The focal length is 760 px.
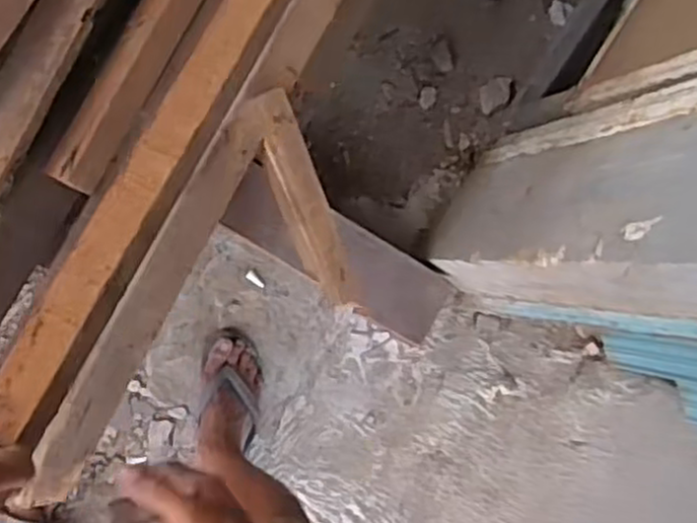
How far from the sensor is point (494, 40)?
1.39 meters

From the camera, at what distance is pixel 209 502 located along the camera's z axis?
0.56m

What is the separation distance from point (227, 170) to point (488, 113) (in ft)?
2.02

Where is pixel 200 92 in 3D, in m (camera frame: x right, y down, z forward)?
(-0.127, -0.142, 0.622)

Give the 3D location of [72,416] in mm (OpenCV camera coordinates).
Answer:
(-322, 179, 845)

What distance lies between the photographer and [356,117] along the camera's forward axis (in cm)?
129.6

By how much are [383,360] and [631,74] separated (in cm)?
57.7

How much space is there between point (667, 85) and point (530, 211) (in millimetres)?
214

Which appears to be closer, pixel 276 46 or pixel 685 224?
pixel 685 224

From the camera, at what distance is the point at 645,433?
4.602ft

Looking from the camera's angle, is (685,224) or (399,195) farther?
(399,195)

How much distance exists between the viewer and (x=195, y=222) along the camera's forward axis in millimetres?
903

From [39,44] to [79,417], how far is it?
0.42 metres

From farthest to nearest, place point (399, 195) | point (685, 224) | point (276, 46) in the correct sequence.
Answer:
point (399, 195) > point (276, 46) > point (685, 224)

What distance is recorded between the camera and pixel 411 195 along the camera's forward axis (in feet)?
4.30

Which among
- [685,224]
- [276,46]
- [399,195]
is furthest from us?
[399,195]

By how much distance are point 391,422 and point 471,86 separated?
1.976 feet

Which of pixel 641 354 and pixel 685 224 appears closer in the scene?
pixel 685 224

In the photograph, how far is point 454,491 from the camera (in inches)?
52.79

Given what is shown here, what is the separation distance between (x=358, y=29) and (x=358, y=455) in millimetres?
711

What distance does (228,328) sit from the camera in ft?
4.05

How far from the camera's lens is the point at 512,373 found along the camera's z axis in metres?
1.37

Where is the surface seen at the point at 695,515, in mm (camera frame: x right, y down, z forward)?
(597, 445, 1444)
